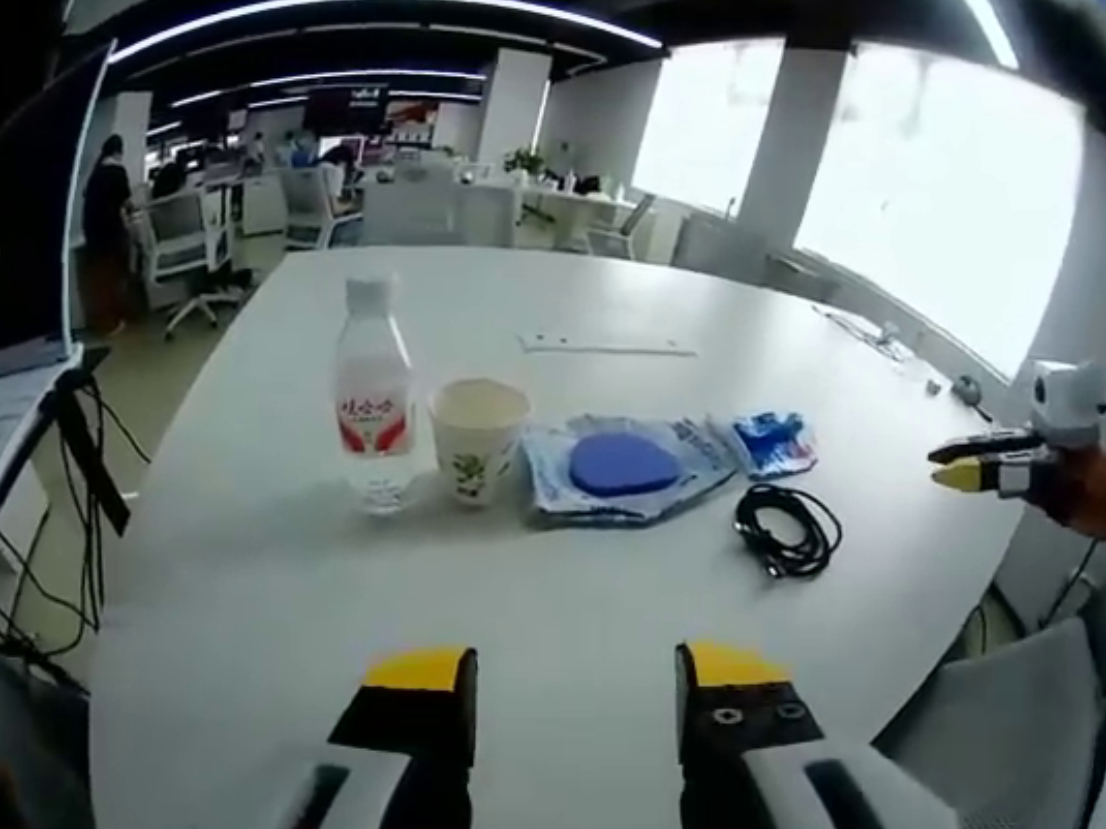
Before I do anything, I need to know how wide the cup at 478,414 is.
About 6.5 cm.
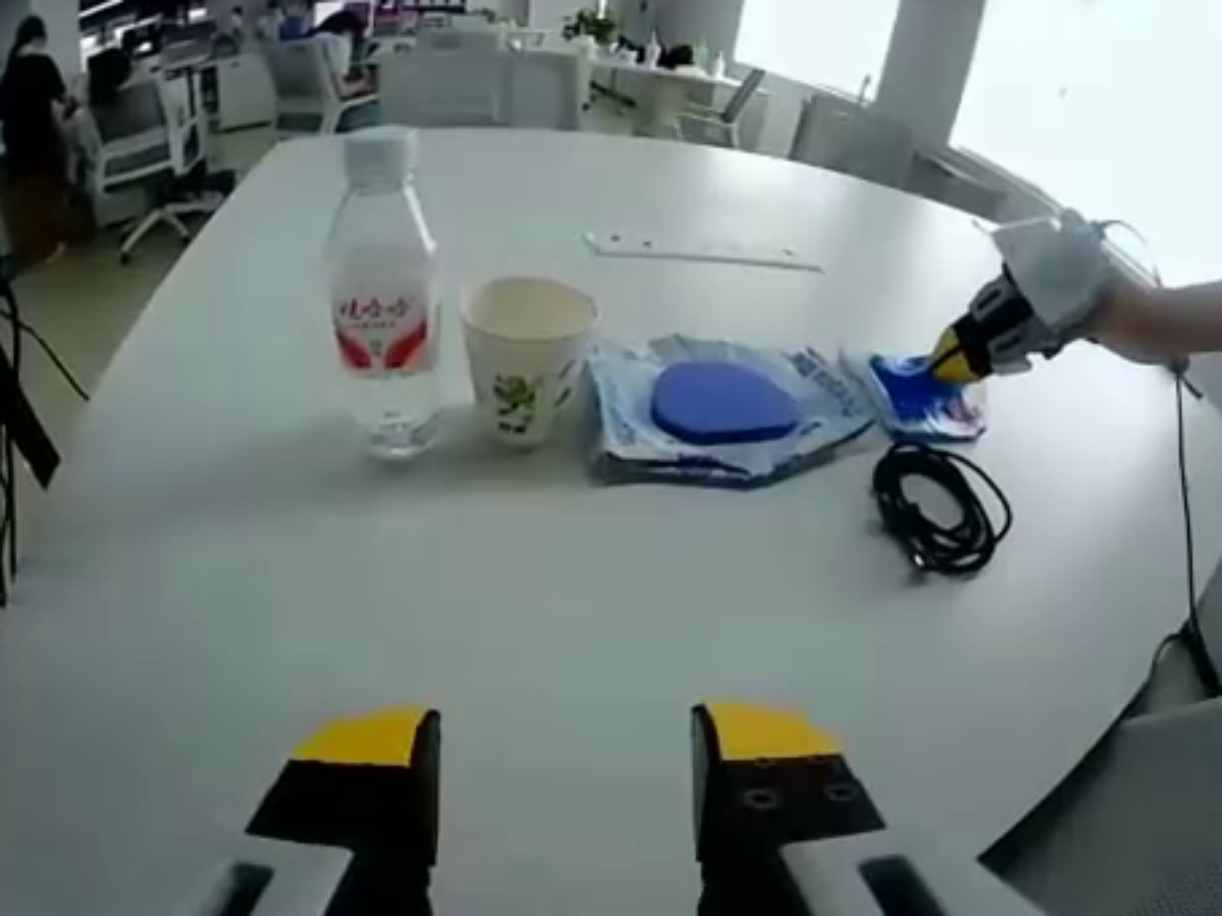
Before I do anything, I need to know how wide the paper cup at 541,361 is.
About 6.3 cm.
